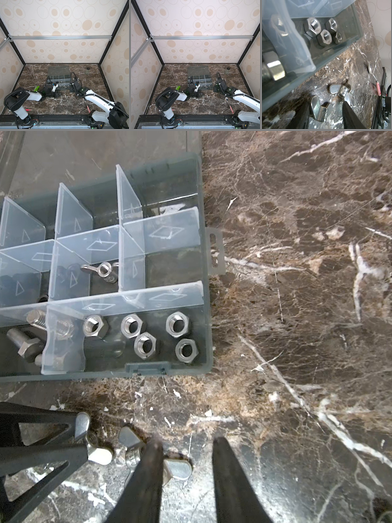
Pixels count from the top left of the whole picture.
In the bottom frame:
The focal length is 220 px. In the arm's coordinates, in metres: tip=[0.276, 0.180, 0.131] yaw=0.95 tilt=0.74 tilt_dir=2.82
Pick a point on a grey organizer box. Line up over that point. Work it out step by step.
Grey organizer box: pixel (208, 335)
Spot straight below the gripper: (218, 412)
Offset right in the image: about -0.001 m
Offset up in the image: about 0.061 m
Image right, in the arm's axes = (cos(yaw), sin(yaw)) = (cos(0.95), sin(0.95)) = (0.582, 0.813)
Image up, in the arm's axes = (-sin(yaw), cos(yaw)) = (-0.813, 0.582)
Move = offset right * image right + offset up * image up = -0.001 * (0.582, 0.813) + 0.061 * (-0.813, 0.582) = (-0.050, 0.035) m
Goal = tip + move = (0.276, 0.180) + (-0.050, 0.035) = (0.226, 0.215) m
Distance to move = sqrt((-0.050)^2 + 0.035^2) = 0.061 m
Lined up already (within 0.02 m)? 0.061 >= 0.02, so no
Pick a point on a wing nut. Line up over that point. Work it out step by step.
Wing nut: pixel (102, 270)
Spot straight below the gripper: (218, 412)
Offset right in the image: about -0.124 m
Offset up in the image: about 0.141 m
Image right, in the arm's axes = (cos(yaw), sin(yaw)) = (cos(0.95), sin(0.95)) = (0.582, 0.813)
Image up, in the arm's axes = (-sin(yaw), cos(yaw)) = (-0.813, 0.582)
Move = offset right * image right + offset up * image up = -0.124 * (0.582, 0.813) + 0.141 * (-0.813, 0.582) = (-0.187, -0.019) m
Goal = tip + move = (0.276, 0.180) + (-0.187, -0.019) = (0.089, 0.161) m
Distance to move = sqrt((-0.187)^2 + (-0.019)^2) = 0.188 m
Lined up already (within 0.02 m)? 0.188 >= 0.02, so no
